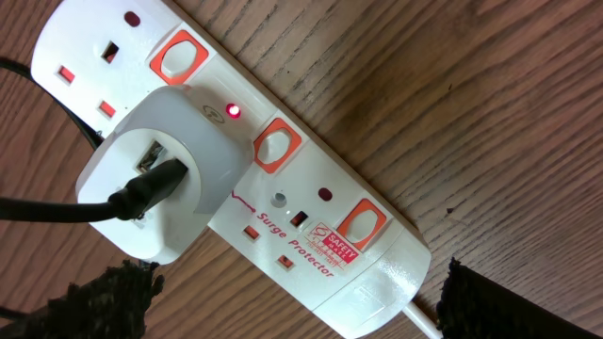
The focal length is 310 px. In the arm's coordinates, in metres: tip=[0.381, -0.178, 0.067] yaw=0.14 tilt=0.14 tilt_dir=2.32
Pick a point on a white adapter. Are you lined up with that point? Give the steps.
White adapter: at (183, 209)
Going straight down, the gripper lands at: (307, 213)
Error right in the picture ≈ -0.042 m
Error up in the picture ≈ 0.015 m
Picture right, in the arm's axes = (cos(yaw), sin(yaw)) = (cos(0.14), sin(0.14)) = (0.990, 0.140)
Picture up, in the arm's axes = (-sin(yaw), cos(yaw)) = (-0.140, 0.990)
Move = error right × picture right + error up × picture up = -0.042 × (0.990, 0.140) + 0.015 × (-0.140, 0.990) = (-0.044, 0.009) m
New position = tip + move = (0.381, -0.178) + (-0.044, 0.009) = (0.337, -0.169) m
Distance to move = √((-0.044)² + 0.009²) = 0.045 m
Lined up (within 0.02 m)? 0.045 ≥ 0.02, so no
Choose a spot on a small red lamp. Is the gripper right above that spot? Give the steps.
Small red lamp: at (232, 112)
Going straight down, the gripper lands at: (307, 213)
Error right in the picture ≈ -0.033 m
Error up in the picture ≈ 0.045 m
Picture right, in the arm's axes = (cos(yaw), sin(yaw)) = (cos(0.14), sin(0.14)) = (0.990, 0.140)
Picture up, in the arm's axes = (-sin(yaw), cos(yaw)) = (-0.140, 0.990)
Move = error right × picture right + error up × picture up = -0.033 × (0.990, 0.140) + 0.045 × (-0.140, 0.990) = (-0.039, 0.040) m
New position = tip + move = (0.381, -0.178) + (-0.039, 0.040) = (0.342, -0.138) m
Distance to move = √((-0.039)² + 0.040²) = 0.056 m
Lined up (within 0.02 m)? 0.056 ≥ 0.02, so no
